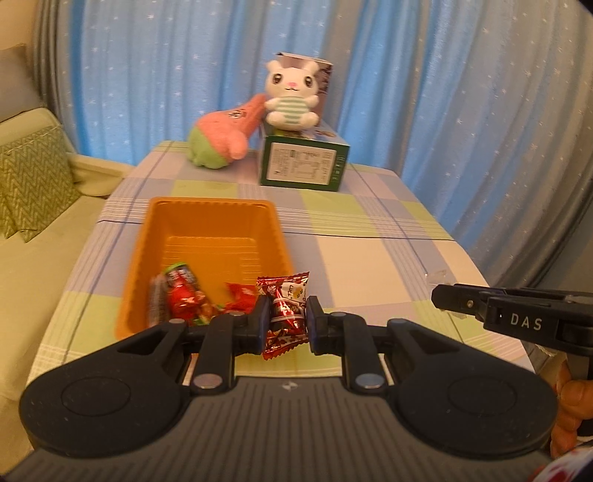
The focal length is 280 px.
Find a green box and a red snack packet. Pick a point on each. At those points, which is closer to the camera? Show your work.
Green box: at (305, 159), depth ≈ 62.8 cm
Red snack packet: at (287, 332), depth ≈ 13.3 cm
Comparison: 13.3 < 62.8
Closer to the camera: red snack packet
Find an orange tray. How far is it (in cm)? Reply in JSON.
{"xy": [227, 240], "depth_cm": 47.6}
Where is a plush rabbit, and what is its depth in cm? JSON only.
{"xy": [293, 87], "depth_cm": 56.6}
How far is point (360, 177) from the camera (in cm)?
80.7
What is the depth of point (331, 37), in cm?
68.0
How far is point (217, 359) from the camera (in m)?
0.07
